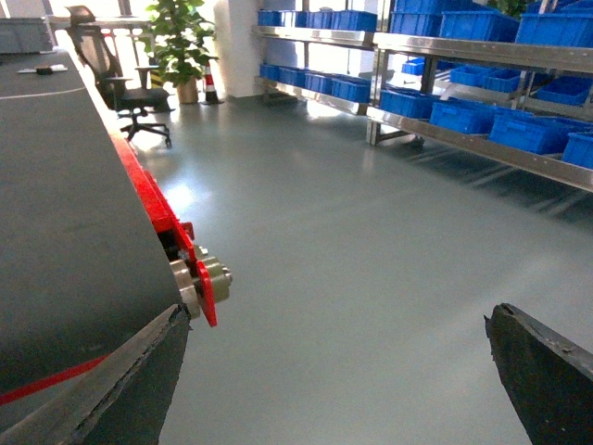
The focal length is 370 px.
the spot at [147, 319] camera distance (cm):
45.3
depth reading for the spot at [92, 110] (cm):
117.9
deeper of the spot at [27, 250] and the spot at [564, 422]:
spot at [27, 250]
